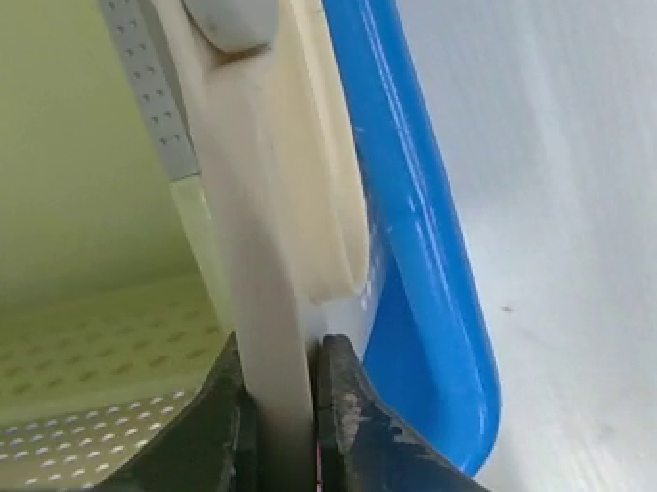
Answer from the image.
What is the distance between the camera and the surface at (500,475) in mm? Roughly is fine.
378 mm
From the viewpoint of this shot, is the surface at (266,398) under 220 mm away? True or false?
true
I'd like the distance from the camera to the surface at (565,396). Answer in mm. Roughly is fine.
350 mm
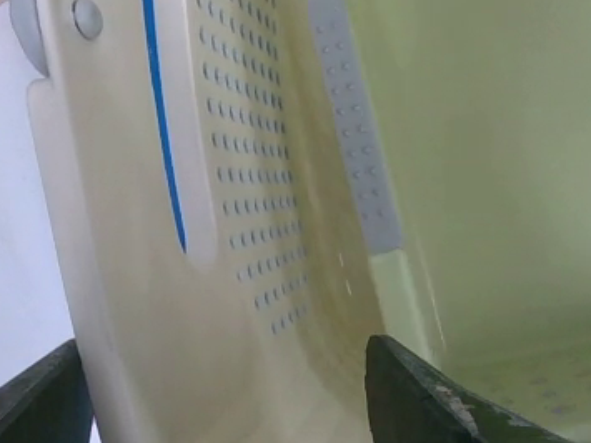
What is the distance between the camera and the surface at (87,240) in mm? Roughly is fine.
113 mm
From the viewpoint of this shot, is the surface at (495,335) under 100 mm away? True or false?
false
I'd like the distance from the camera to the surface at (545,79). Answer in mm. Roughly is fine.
295 mm
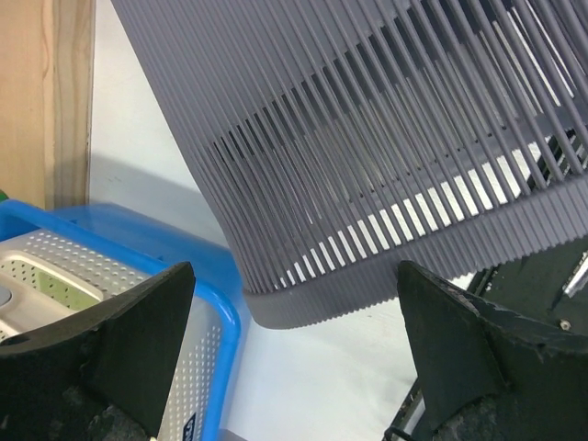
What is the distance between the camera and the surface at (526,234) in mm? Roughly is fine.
123 mm
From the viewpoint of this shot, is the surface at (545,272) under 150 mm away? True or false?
false
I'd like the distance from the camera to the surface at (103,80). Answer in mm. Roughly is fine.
434 mm
